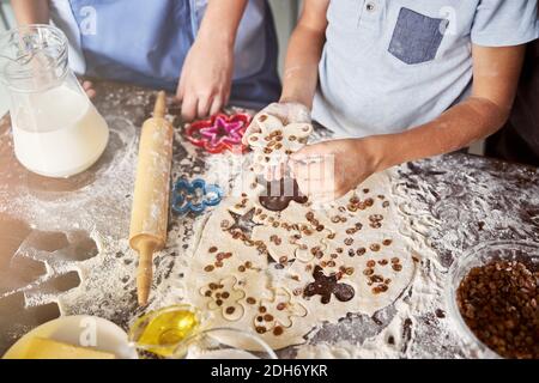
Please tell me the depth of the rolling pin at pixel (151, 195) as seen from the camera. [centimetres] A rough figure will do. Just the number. 115
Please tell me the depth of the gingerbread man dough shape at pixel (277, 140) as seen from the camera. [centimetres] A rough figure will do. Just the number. 116
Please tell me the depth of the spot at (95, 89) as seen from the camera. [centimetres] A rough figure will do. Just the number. 136
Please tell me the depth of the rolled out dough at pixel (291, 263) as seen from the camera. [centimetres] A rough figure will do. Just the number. 111
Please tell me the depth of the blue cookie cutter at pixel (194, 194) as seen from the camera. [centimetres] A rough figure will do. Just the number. 120
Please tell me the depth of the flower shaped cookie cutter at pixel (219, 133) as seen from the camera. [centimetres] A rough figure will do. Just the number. 129
